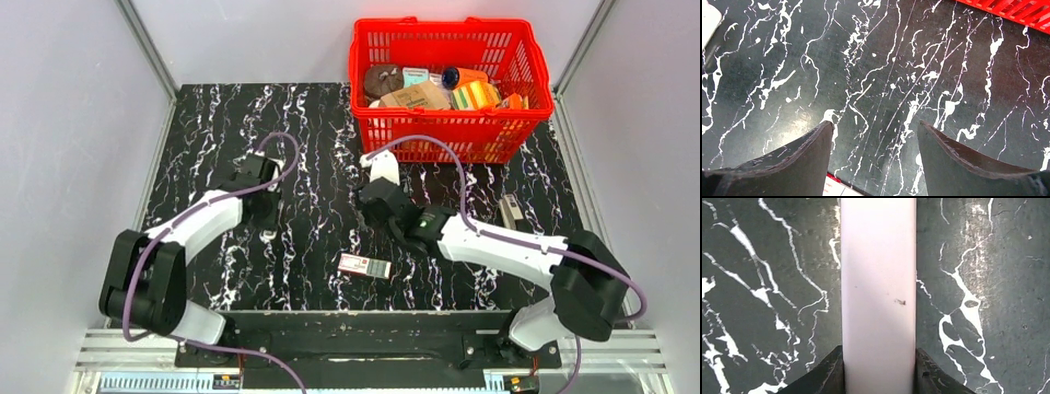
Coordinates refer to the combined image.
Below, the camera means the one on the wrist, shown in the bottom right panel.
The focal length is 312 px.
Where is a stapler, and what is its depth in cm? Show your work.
Pixel: (877, 278)
Opposite edges: (841, 279), (916, 278)
Span in pixels = √((916 − 841)² + (279 − 278)²) = 75 px
Actual span ≈ 2.8 cm
Depth = focal length × actual span ÷ span in pixels = 312 × 2.8 ÷ 75 = 11.6 cm
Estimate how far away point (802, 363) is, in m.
0.192
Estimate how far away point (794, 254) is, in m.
0.163
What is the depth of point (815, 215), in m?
0.154
